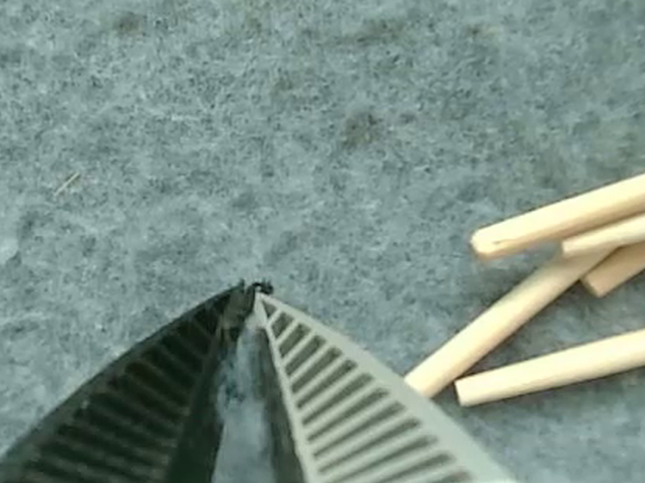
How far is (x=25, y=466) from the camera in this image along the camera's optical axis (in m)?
0.08

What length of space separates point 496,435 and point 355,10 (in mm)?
82

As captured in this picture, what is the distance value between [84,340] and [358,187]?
60mm

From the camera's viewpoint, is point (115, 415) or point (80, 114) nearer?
point (115, 415)

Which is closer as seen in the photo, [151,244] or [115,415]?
[115,415]

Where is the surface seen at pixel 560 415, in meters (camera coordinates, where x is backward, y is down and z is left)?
(-0.129, 0.030, -0.041)

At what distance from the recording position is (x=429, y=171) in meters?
0.13

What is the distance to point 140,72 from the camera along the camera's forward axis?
0.13 metres

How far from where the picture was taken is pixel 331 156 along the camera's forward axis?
0.13 m

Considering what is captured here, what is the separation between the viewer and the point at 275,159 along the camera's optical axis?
13.2 centimetres

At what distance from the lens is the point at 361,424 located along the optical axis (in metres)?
0.09

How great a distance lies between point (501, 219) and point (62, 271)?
0.08 m

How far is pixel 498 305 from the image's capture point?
12.7 centimetres

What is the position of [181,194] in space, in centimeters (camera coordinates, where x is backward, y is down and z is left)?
(-13.3, -0.9, 2.7)

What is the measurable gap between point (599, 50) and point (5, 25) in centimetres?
11.4

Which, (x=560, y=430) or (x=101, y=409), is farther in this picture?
(x=560, y=430)

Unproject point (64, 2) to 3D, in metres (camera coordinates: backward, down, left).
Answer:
(-0.135, -0.048, 0.052)

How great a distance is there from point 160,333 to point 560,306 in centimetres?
7.0

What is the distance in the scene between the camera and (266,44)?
0.434 feet

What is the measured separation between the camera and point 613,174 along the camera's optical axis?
0.13m
